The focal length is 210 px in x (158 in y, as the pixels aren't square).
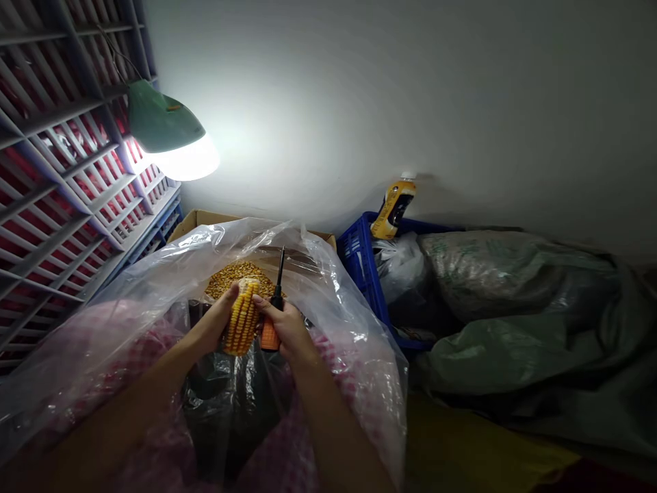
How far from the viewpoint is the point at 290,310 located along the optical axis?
0.315m

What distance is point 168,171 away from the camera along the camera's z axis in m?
0.302

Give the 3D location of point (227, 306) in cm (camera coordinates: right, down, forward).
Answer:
(-12.8, 10.3, 25.3)

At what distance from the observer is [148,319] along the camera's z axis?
0.212 meters

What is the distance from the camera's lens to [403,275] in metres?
0.580

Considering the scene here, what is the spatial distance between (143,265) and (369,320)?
0.325 metres

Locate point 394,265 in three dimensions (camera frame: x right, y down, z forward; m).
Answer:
(0.156, 0.061, 0.592)

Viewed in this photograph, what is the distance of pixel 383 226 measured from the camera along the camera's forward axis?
613 millimetres

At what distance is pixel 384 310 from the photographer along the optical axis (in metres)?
0.465

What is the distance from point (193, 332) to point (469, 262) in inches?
23.14

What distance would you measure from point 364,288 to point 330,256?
0.166 meters

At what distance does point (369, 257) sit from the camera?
1.828 ft

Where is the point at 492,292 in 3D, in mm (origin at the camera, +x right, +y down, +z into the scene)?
(317, 123, 527)

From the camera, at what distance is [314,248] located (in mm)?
469

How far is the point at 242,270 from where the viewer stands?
684 millimetres
